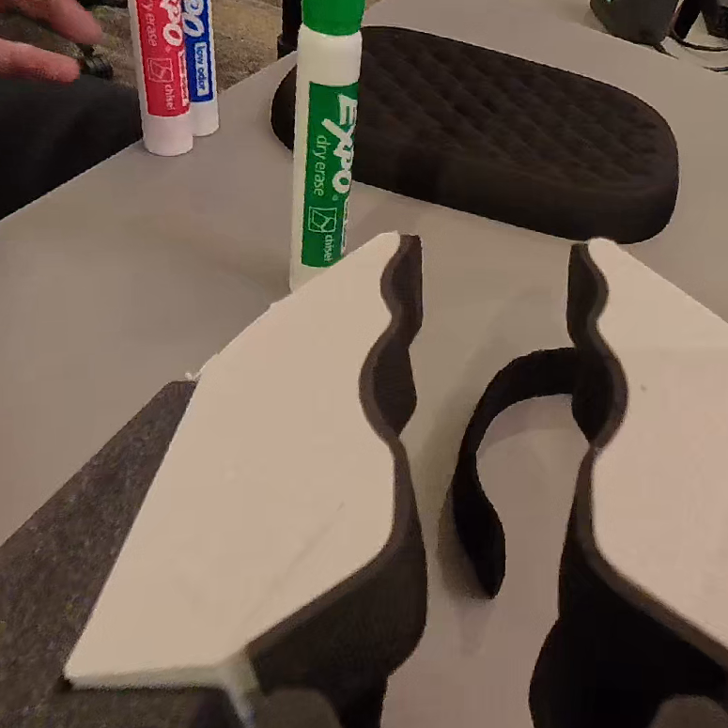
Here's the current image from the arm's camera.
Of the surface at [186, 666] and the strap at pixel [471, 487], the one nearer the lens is the surface at [186, 666].
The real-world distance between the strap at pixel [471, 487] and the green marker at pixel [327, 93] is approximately 11.4 cm.
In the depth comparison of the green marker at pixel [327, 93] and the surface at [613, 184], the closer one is the green marker at pixel [327, 93].
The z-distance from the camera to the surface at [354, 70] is 20.5 cm.
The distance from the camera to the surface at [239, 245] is 28.1 cm.
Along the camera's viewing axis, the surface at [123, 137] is 42.8 cm out.
